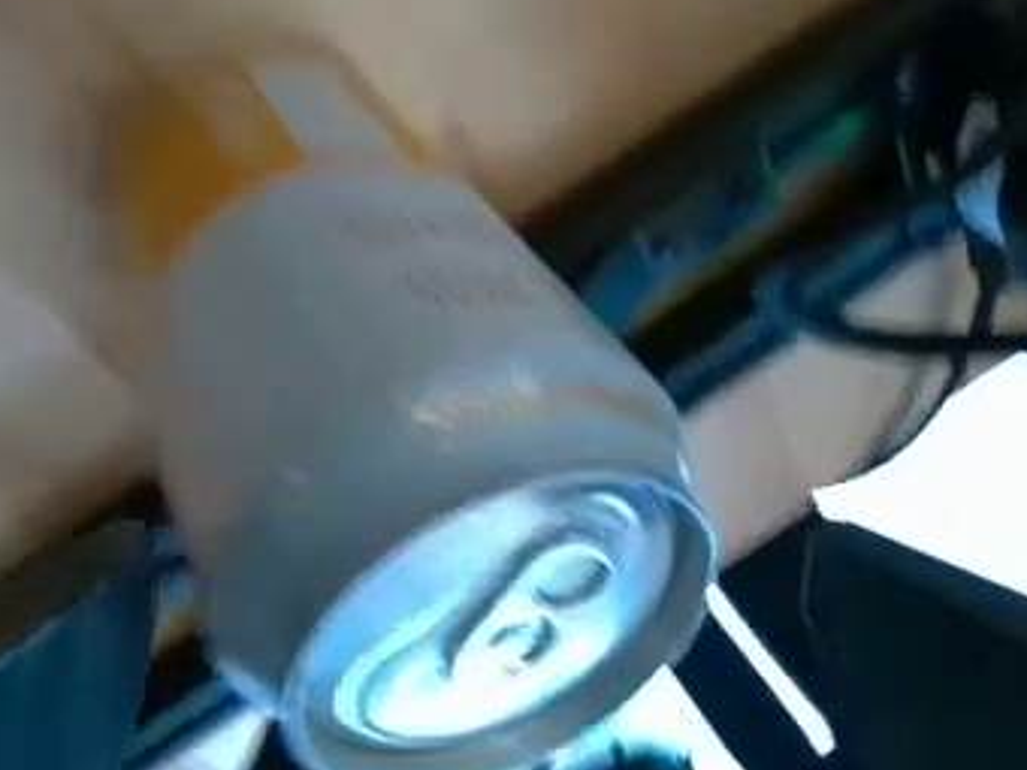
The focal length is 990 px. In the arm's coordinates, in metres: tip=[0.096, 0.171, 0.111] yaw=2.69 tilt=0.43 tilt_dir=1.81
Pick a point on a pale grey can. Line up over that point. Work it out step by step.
Pale grey can: pixel (427, 535)
Where the gripper would land: (498, 543)
Gap right in the image ≈ -0.009 m
Gap up in the image ≈ 0.005 m
Image right, in the arm's axes = (cos(yaw), sin(yaw)) = (cos(2.69), sin(2.69)) = (-0.900, 0.436)
Image up, in the arm's axes = (-sin(yaw), cos(yaw)) = (-0.436, -0.900)
Move = gap right × image right + gap up × image up = -0.009 × (-0.900, 0.436) + 0.005 × (-0.436, -0.900) = (0.006, -0.008) m
New position = tip + move = (0.096, 0.171) + (0.006, -0.008) = (0.102, 0.163) m
Length of the move = √(0.006² + (-0.008)²) = 0.010 m
Lined up already (within 0.02 m)? 0.010 < 0.02, so yes
